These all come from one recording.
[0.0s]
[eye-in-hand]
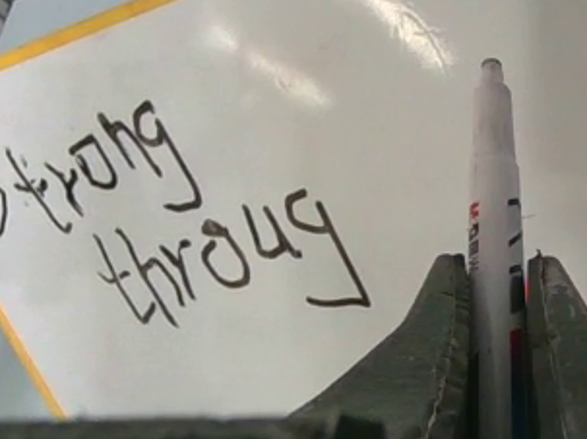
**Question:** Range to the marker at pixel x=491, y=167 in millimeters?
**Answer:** 151 mm

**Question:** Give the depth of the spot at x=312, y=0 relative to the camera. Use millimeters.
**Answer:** 264 mm

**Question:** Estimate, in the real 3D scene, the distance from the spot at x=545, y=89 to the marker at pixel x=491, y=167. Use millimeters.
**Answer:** 94 mm

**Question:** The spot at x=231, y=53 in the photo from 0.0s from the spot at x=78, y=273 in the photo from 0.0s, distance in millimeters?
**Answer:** 145 mm

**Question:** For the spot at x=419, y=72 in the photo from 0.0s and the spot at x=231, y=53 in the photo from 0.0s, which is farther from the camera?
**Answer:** the spot at x=231, y=53 in the photo from 0.0s

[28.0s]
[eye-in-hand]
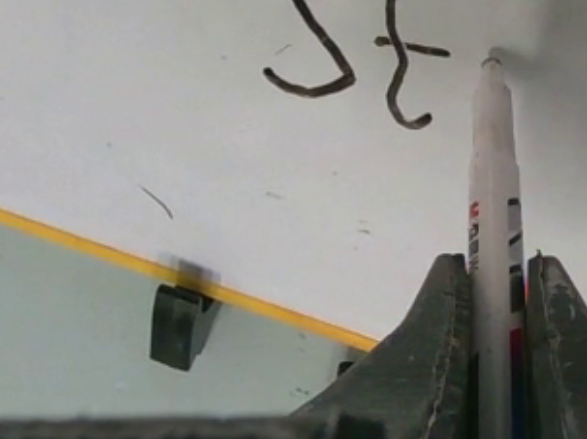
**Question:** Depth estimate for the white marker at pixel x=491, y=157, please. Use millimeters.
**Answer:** 151 mm

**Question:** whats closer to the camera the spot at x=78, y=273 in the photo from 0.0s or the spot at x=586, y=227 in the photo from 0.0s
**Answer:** the spot at x=586, y=227 in the photo from 0.0s

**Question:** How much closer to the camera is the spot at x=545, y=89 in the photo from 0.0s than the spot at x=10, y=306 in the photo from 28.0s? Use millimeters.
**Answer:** 74 mm

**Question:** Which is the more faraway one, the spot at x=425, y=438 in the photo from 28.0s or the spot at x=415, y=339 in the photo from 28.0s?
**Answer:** the spot at x=415, y=339 in the photo from 28.0s

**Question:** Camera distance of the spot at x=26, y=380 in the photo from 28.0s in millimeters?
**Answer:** 305 mm

